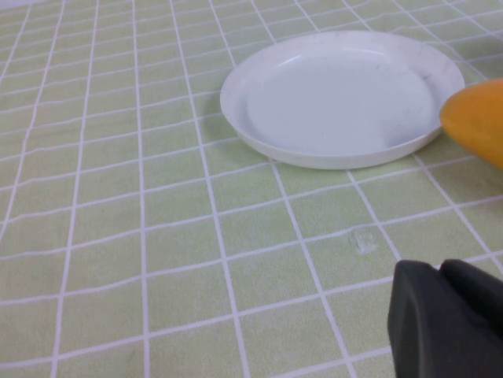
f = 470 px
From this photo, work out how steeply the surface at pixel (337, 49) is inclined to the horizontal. Approximately 24°.
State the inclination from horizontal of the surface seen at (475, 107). Approximately 41°.
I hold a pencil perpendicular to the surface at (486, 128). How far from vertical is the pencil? Approximately 66°.
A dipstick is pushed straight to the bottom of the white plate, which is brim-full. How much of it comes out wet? Approximately 19 mm.
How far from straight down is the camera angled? Approximately 49°.
